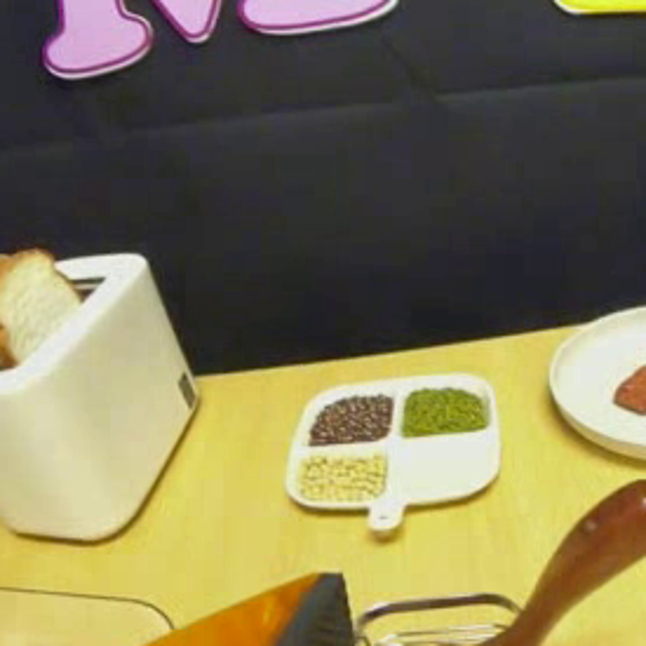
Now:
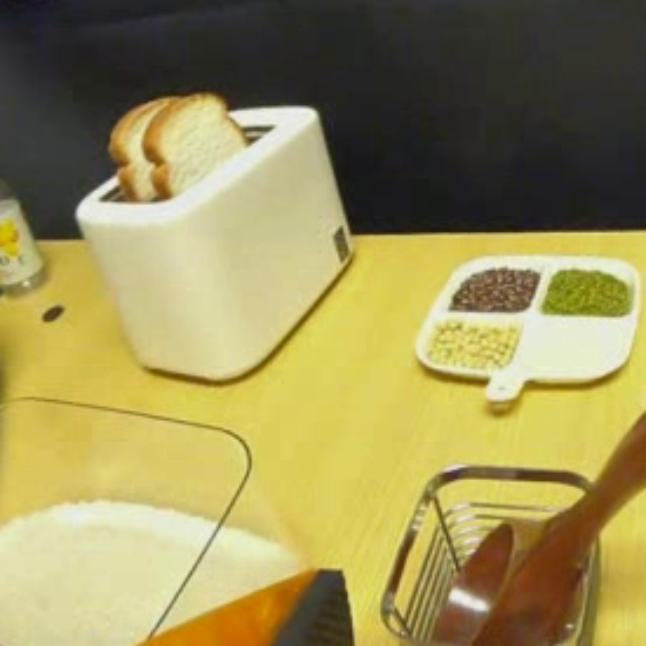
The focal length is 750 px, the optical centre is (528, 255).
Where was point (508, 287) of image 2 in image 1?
[364, 415]
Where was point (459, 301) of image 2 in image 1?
[318, 435]
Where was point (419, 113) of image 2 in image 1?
[237, 244]
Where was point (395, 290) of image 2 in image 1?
[251, 430]
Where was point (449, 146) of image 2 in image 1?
[271, 273]
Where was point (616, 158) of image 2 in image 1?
[438, 267]
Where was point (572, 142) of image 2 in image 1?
[393, 256]
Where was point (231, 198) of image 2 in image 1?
[77, 359]
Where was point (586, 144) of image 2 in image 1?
[407, 256]
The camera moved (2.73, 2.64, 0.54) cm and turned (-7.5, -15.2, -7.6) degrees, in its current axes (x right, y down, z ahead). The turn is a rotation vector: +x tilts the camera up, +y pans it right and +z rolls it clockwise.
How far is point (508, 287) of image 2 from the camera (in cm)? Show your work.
Match in image 1: (364, 415)
Lens distortion: too large to triangulate
Depth by eye ≈ 59.8 cm
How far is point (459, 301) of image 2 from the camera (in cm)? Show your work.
Match in image 1: (318, 435)
Lens distortion: too large to triangulate
Depth by eye ≈ 58.7 cm
